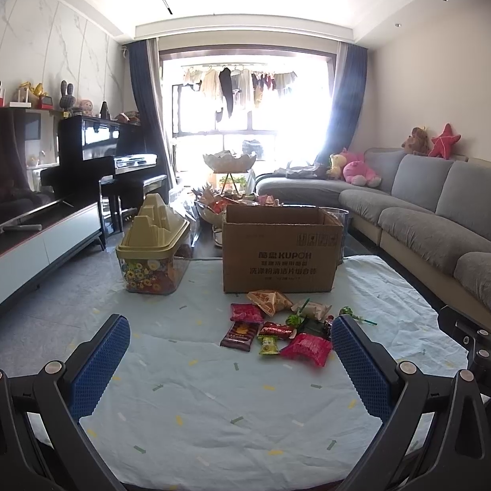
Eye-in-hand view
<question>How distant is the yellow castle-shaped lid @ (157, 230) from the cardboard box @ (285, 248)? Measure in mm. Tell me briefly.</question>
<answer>Around 250 mm.</answer>
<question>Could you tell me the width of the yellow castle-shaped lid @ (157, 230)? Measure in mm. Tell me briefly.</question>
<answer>Looks like 104 mm.</answer>
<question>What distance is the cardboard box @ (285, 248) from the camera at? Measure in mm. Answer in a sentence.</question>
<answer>That's 447 mm.</answer>
